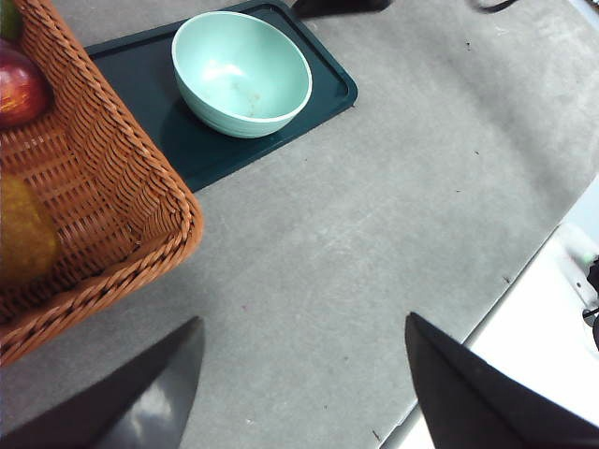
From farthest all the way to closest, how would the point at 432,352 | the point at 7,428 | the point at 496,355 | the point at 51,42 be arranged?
the point at 496,355, the point at 51,42, the point at 7,428, the point at 432,352

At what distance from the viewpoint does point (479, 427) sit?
3.15 inches

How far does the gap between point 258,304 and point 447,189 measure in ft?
0.851

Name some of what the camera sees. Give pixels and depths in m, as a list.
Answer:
- golden fruit (21, 235): 0.249 m

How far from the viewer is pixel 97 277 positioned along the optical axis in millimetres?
282

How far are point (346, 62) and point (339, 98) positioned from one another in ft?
0.214

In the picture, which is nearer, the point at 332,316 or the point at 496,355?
the point at 332,316

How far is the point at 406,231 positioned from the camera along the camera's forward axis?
42.8cm

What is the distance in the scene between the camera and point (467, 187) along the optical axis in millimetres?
488

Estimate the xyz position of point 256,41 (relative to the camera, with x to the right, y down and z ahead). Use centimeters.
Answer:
(-4.8, -17.6, 40.8)

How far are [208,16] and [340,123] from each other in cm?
16.7

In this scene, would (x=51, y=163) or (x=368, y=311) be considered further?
(x=368, y=311)

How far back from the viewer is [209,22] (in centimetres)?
38.0

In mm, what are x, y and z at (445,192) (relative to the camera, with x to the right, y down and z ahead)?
(153, -37, 472)

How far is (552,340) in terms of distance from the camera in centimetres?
43.5

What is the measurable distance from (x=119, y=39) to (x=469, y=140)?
0.402m

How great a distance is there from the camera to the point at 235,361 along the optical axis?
12.45 inches

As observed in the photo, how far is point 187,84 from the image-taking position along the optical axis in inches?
13.30
